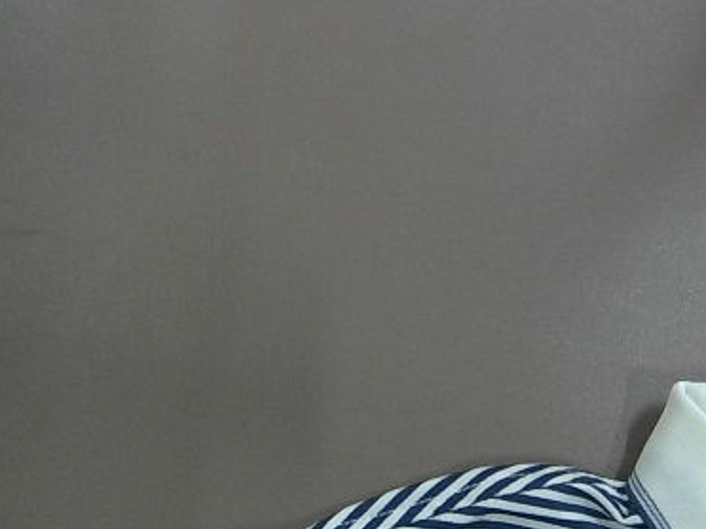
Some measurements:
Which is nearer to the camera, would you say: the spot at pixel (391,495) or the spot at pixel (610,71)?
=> Pretty sure it's the spot at pixel (391,495).
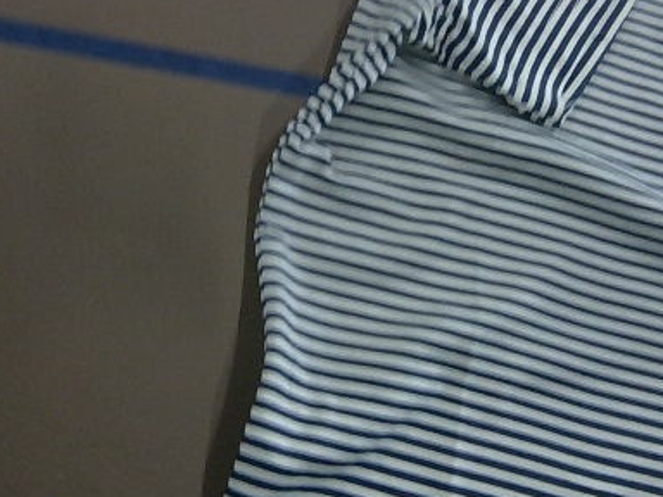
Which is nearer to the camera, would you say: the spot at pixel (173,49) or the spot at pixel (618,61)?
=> Pretty sure it's the spot at pixel (173,49).
